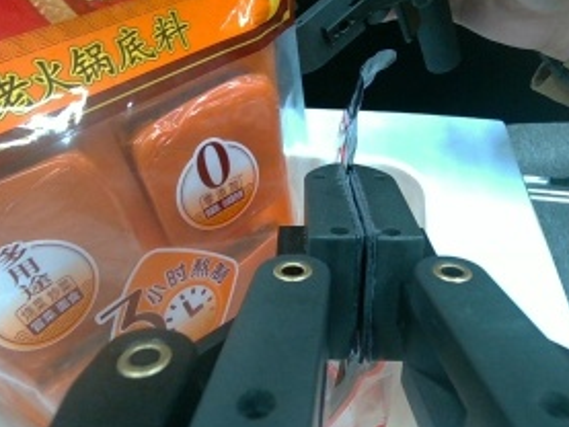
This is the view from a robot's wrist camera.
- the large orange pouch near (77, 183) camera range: 0.138 m
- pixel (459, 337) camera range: 0.062 m
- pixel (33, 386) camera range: 0.152 m
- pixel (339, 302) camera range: 0.091 m
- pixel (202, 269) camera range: 0.181 m
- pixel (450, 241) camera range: 0.293 m
